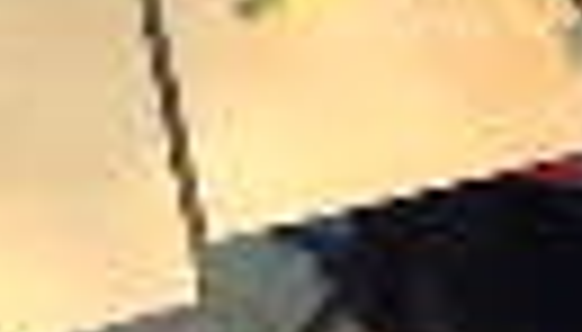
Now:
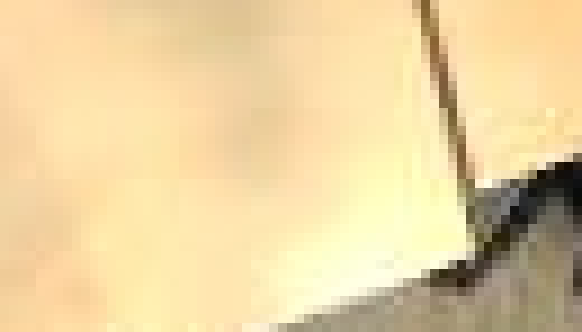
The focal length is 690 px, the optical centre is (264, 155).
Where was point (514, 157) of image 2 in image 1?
[248, 209]
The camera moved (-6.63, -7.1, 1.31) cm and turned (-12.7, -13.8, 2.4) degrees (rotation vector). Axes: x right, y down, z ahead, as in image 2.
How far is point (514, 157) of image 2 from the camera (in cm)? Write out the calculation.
In image 1: (248, 209)
Lens distortion: too large to triangulate
Depth ≈ 48.0 cm
